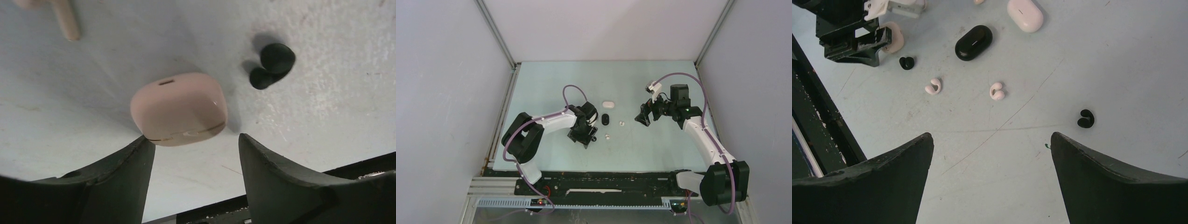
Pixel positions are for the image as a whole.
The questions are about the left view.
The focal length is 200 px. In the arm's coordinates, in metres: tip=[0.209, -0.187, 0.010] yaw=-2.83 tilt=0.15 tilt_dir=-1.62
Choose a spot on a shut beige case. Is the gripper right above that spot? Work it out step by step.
Shut beige case: pixel (179, 108)
Going straight down, the gripper lands at: (195, 133)
Gap right in the picture ≈ -0.009 m
Gap up in the picture ≈ 0.045 m
Picture right, in the arm's axes = (cos(yaw), sin(yaw)) = (cos(-2.83), sin(-2.83)) = (-0.952, -0.307)
Picture up, in the arm's axes = (-sin(yaw), cos(yaw)) = (0.307, -0.952)
Move = gap right × picture right + gap up × picture up = -0.009 × (-0.952, -0.307) + 0.045 × (0.307, -0.952) = (0.022, -0.040) m
Target = tip + move = (0.209, -0.187) + (0.022, -0.040) = (0.231, -0.227) m
Distance to move = √(0.022² + (-0.040)²) = 0.046 m
Lined up (within 0.02 m)? 0.046 ≥ 0.02, so no
